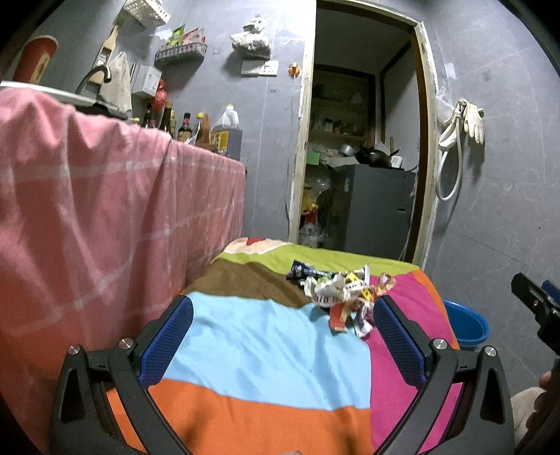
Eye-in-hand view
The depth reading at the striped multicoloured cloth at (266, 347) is two hundred twenty-three millimetres.
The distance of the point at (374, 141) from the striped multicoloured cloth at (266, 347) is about two thousand two hundred fifty-five millimetres.
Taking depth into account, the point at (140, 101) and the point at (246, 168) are six hundred twenty-two millimetres apart.
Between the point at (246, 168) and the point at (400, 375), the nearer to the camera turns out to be the point at (400, 375).
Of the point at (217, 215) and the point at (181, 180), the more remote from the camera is the point at (217, 215).
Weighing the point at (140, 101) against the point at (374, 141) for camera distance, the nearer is the point at (140, 101).
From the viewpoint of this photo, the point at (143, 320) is two hundred fifty-three millimetres away.
